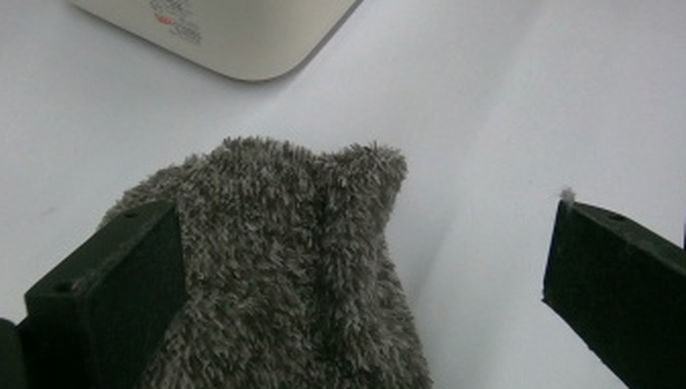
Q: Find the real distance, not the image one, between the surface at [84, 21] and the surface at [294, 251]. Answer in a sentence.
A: A straight line from the surface at [84, 21] to the surface at [294, 251] would be 8.0 inches long.
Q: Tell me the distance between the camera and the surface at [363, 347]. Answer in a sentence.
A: The camera is separated from the surface at [363, 347] by 5.4 inches.
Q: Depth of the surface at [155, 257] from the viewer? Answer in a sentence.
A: The depth at the surface at [155, 257] is 3.2 inches.
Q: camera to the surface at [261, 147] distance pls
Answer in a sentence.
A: The distance between the camera and the surface at [261, 147] comes out to 6.9 inches.
